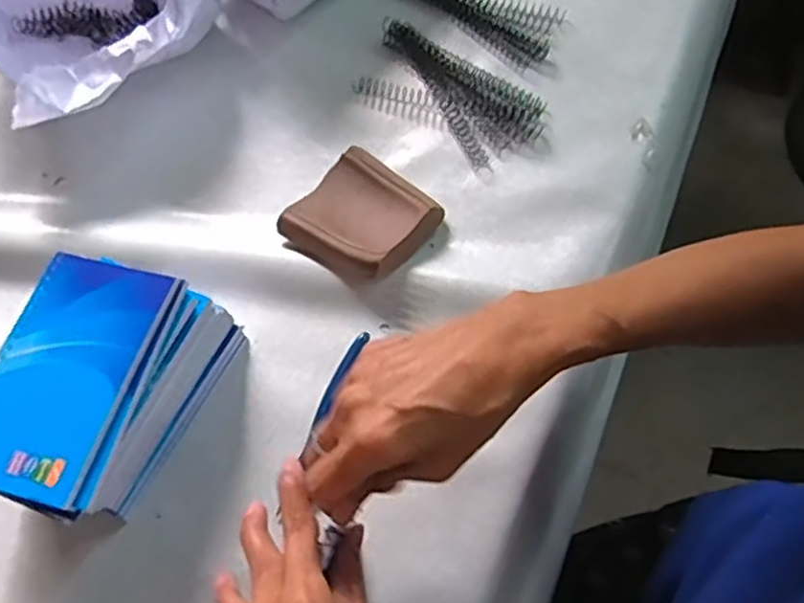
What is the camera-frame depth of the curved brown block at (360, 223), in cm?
49.5
